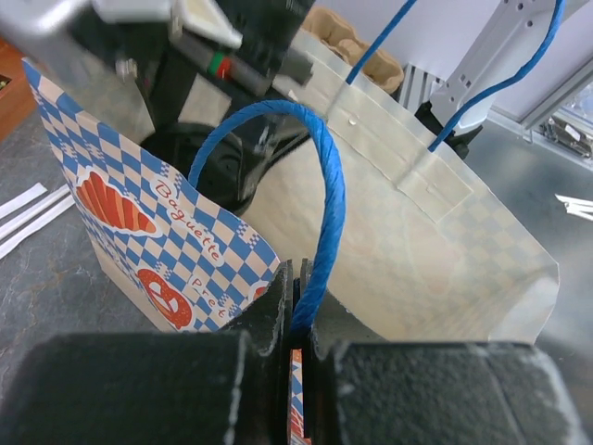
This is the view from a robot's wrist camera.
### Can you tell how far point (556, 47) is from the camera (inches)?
26.7

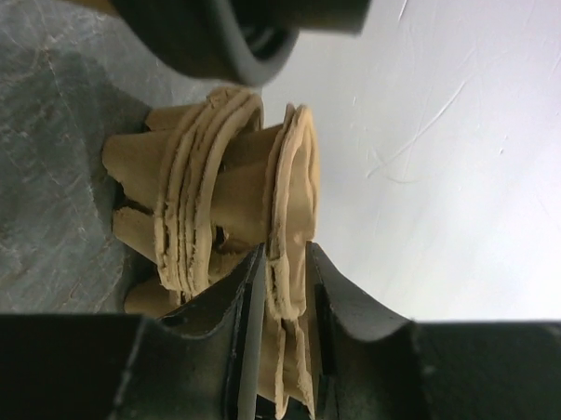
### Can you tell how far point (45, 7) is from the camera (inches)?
4.9

